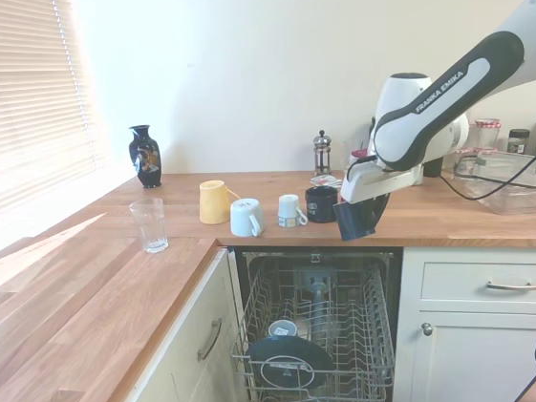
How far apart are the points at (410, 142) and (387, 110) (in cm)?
14.0
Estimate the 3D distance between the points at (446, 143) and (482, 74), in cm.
15.3
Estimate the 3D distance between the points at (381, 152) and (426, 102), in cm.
10.7
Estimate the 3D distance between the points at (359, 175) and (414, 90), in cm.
18.2
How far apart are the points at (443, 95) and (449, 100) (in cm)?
1.1
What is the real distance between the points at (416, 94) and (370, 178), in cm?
18.3
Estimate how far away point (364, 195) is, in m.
0.80
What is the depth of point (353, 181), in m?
0.77
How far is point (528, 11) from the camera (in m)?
0.47
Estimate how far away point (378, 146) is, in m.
0.64
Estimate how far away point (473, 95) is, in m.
0.52
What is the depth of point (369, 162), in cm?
77.3
